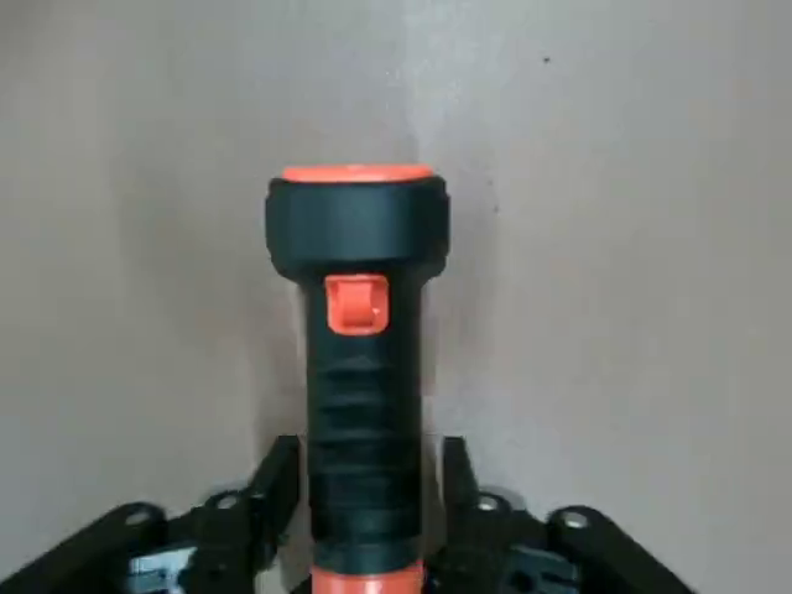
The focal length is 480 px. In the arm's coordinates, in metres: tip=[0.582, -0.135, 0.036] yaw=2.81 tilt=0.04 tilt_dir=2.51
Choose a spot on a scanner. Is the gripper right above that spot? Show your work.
Scanner: pixel (361, 408)
Where the gripper would land: (372, 459)
Error right in the picture: about -0.002 m
Error up in the picture: about 0.029 m
Picture right, in the arm's axes = (cos(yaw), sin(yaw)) = (cos(2.81), sin(2.81)) = (-0.946, 0.326)
Picture up, in the arm's axes = (-sin(yaw), cos(yaw)) = (-0.326, -0.946)
Move = error right * picture right + error up * picture up = -0.002 * (-0.946, 0.326) + 0.029 * (-0.326, -0.946) = (-0.008, -0.028) m
Target = tip + move = (0.582, -0.135) + (-0.008, -0.028) = (0.574, -0.163) m
Distance to move = sqrt((-0.008)^2 + (-0.028)^2) = 0.029 m
Lined up (within 0.02 m)? 0.029 >= 0.02, so no
